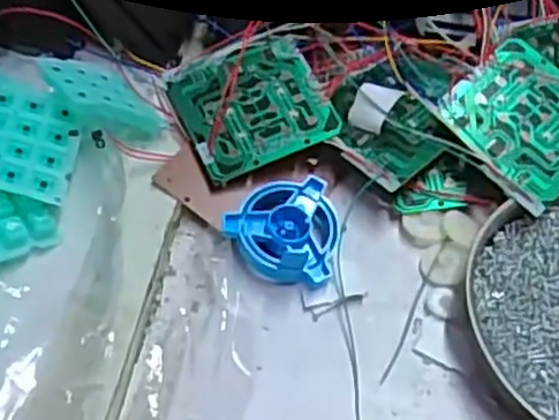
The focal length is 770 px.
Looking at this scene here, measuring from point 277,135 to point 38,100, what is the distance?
0.393ft

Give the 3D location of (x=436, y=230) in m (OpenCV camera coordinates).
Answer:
(0.076, 0.010, 0.376)

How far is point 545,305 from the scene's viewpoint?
359 mm

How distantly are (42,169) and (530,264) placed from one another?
234mm

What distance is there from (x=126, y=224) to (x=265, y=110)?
0.308 ft

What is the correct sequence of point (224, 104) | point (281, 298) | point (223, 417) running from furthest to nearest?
1. point (224, 104)
2. point (281, 298)
3. point (223, 417)

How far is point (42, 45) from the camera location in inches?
17.56

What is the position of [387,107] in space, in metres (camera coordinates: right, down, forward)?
(0.054, -0.051, 0.385)

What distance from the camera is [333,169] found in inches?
15.70

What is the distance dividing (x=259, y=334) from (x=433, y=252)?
0.306 feet

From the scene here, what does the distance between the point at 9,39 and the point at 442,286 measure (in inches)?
10.88

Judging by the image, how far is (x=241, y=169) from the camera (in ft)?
1.254

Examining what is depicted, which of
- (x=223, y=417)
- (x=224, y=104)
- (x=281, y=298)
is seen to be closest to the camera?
(x=223, y=417)

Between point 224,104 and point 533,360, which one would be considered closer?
point 533,360

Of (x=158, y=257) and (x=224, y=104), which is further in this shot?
(x=224, y=104)

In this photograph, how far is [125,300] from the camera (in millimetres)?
342

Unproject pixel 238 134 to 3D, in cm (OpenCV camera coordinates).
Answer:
(-2.1, -3.8, 39.0)

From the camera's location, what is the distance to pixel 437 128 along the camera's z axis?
1.257 ft

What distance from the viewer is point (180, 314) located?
1.158ft

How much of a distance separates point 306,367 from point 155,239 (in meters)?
0.093

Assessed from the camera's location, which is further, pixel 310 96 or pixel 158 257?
pixel 310 96

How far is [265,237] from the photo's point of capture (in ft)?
1.185

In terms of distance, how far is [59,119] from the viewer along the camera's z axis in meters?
0.373
